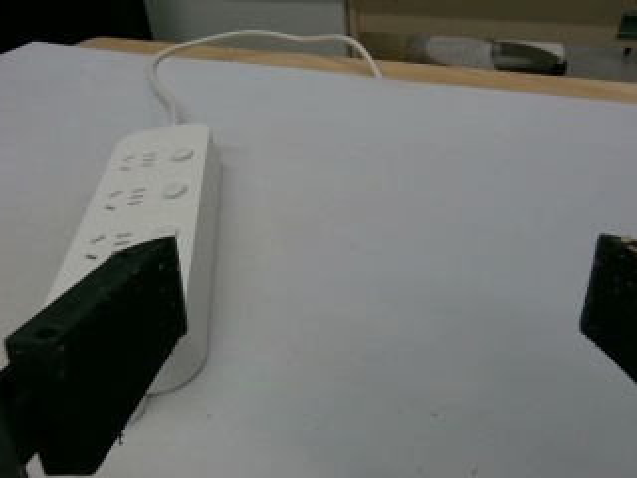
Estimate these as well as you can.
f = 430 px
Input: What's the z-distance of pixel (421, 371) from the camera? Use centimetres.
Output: About 18.7 centimetres.
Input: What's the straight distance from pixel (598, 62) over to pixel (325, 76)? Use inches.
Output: Just about 72.3 inches.
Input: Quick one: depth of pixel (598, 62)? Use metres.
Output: The camera is 1.742 metres from pixel (598, 62).
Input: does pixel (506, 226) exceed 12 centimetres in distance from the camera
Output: Yes.
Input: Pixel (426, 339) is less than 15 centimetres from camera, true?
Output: No.
